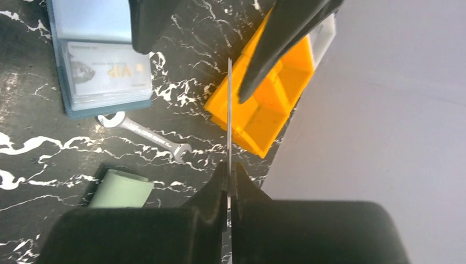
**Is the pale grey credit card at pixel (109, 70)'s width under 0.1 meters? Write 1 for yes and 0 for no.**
1

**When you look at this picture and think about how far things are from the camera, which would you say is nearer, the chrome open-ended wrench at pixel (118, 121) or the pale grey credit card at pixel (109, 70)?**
pale grey credit card

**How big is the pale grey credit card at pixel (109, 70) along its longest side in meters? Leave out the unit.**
0.092

